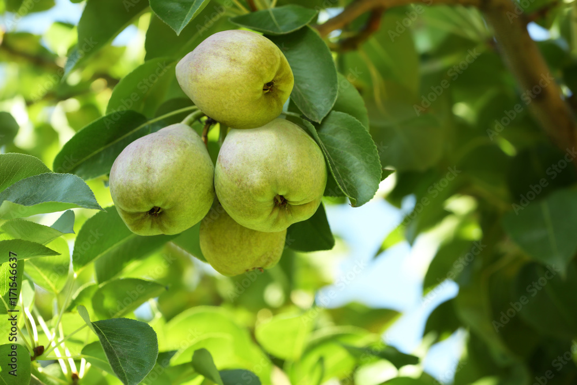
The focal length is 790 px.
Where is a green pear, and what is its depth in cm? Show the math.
Position in the image: (237, 78)
Edge pixels: (177, 64), (291, 90)
Apparent size = √((291 - 177)² + (90 - 64)²) = 117 px
Physical size ≈ 7.4 cm
Distance from the camera = focal length × physical size / apparent size = 790 × 7.4 / 117 = 50.0 cm
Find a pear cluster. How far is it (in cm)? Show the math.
Position in the image: (243, 167)
Edge pixels: (205, 257), (260, 36)
Apparent size = √((260 - 205)² + (257 - 36)²) = 228 px
Physical size ≈ 14.3 cm
Distance from the camera = focal length × physical size / apparent size = 790 × 14.3 / 228 = 49.5 cm
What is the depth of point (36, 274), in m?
0.60
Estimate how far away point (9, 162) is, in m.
0.51
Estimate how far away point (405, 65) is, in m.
0.84
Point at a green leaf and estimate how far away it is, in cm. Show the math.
Position in the image: (111, 244)
Edge pixels: (74, 247), (175, 236)
Apparent size = √((175 - 74)² + (247 - 236)²) = 102 px
Physical size ≈ 7.5 cm
Distance from the camera = focal length × physical size / apparent size = 790 × 7.5 / 102 = 58.1 cm
